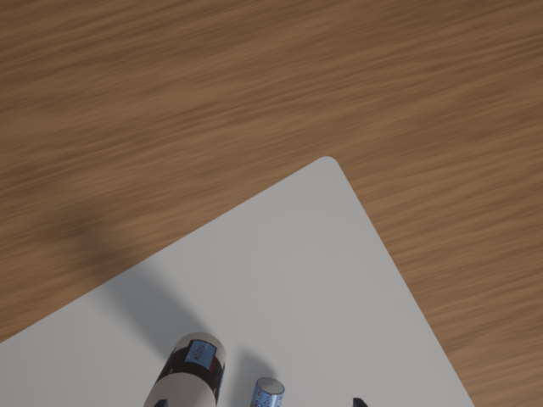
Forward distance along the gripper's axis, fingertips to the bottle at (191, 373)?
14.2 cm
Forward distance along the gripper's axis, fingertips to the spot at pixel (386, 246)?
20.8 cm
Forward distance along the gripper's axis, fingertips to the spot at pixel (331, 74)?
21.1 cm
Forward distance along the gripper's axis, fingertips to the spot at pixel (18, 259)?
21.5 cm
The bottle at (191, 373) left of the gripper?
yep
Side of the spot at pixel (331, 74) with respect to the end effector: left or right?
right
